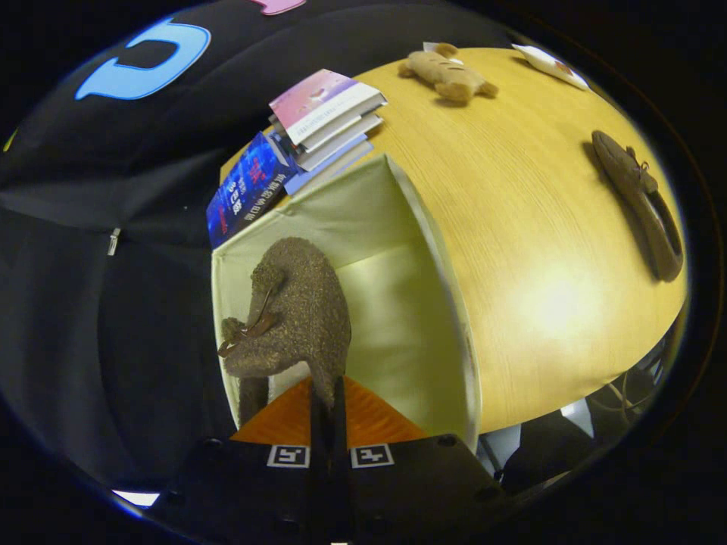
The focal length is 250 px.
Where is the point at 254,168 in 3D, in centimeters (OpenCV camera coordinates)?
(-19.0, -22.1, 38.4)

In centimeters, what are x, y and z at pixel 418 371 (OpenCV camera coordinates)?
(6.7, 12.9, 26.3)

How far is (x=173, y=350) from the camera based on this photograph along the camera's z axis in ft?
1.854

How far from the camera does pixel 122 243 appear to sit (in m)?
0.552

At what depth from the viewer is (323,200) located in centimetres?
19.4

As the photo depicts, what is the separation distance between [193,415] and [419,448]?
2.648ft

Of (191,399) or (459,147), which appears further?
(191,399)

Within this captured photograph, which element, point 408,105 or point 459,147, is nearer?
point 459,147

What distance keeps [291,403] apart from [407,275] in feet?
0.707

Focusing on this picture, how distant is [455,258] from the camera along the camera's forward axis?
292 millimetres

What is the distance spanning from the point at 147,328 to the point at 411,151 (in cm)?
85.9

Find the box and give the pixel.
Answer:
(438, 250)

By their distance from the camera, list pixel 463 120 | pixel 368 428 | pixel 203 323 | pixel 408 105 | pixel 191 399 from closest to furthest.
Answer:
pixel 368 428
pixel 463 120
pixel 408 105
pixel 191 399
pixel 203 323

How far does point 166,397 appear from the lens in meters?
0.467

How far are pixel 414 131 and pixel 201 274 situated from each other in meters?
0.824

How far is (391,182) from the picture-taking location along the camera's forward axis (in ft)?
0.586

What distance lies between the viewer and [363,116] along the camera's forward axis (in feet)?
1.002

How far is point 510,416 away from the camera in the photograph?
22.0 centimetres

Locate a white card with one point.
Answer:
(551,65)

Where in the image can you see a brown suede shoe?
(650, 222)

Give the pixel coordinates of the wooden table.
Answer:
(521, 228)

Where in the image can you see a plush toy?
(449,75)

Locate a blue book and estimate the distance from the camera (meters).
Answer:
[248,189], 0.388 meters
